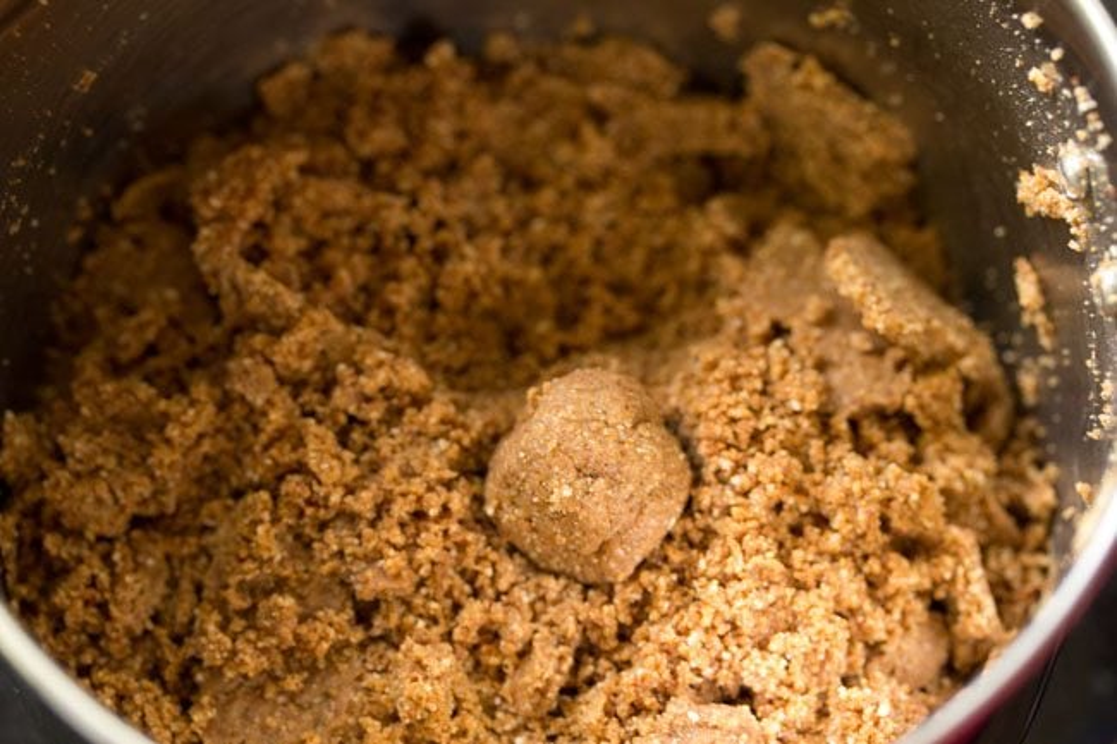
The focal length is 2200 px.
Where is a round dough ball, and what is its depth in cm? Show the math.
Position in the image: (588, 476)
Edge pixels: (566, 574), (610, 372)
Span in the image = √((610 − 566)² + (574 − 372)²) = 207 px
Real span ≈ 3.5 cm
Distance = focal length × real span / span in the image = 2200 × 3.5 / 207 = 37.2 cm
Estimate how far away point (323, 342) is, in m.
0.391
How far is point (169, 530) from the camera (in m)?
0.384
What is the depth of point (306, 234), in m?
0.407
